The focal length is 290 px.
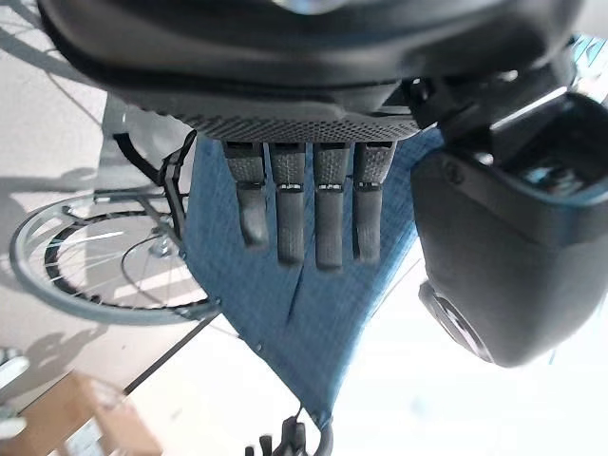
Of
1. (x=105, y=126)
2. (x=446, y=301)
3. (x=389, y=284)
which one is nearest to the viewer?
(x=446, y=301)

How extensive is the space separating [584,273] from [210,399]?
54.17 inches

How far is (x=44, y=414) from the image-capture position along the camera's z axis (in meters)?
0.883

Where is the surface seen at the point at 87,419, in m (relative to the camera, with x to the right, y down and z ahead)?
(-0.710, 0.559, 0.886)

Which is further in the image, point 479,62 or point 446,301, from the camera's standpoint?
point 446,301

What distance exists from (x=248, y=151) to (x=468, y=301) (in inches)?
3.78

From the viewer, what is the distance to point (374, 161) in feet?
0.424

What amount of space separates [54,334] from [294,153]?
1124 millimetres

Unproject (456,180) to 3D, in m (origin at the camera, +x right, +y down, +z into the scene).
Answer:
(0.031, -0.013, 0.065)

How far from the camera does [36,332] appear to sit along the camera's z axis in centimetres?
82.0

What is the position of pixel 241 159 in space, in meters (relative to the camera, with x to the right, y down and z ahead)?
(-0.032, -0.034, 0.122)

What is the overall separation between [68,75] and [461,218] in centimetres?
78.7

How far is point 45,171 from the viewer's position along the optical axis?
0.618 metres

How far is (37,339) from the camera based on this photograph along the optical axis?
32.84 inches

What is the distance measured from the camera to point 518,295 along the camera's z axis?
0.065 m

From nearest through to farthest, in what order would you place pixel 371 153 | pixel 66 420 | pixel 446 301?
pixel 446 301 < pixel 371 153 < pixel 66 420

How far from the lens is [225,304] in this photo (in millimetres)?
535

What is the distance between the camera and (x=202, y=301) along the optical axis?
0.580m

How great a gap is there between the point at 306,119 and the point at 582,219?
0.185 feet

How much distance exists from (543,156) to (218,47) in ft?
0.199

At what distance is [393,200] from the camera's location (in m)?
0.268

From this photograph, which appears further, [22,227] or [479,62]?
[22,227]

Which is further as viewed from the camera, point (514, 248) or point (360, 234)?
point (360, 234)
